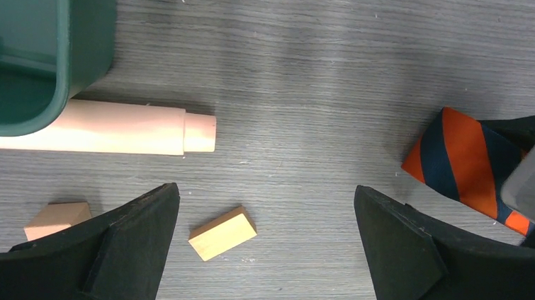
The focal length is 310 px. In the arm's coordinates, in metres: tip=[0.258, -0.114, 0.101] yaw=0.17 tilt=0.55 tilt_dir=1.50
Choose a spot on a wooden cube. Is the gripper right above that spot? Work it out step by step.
Wooden cube: at (61, 215)
Spot straight below the gripper: (248, 138)
Gap right in the picture ≈ -0.135 m
Gap up in the picture ≈ -0.047 m
Picture right, in the arm's axes = (cos(yaw), sin(yaw)) = (cos(0.17), sin(0.17)) = (0.986, 0.169)
Picture up, in the arm's axes = (-sin(yaw), cos(yaw)) = (-0.169, 0.986)
Move = gap right × picture right + gap up × picture up = -0.135 × (0.986, 0.169) + (-0.047) × (-0.169, 0.986) = (-0.125, -0.069) m
New position = tip + move = (0.258, -0.114) + (-0.125, -0.069) = (0.133, -0.183) m
Distance to move = √((-0.125)² + (-0.069)²) = 0.143 m
Lined up (within 0.02 m)? 0.143 ≥ 0.02, so no
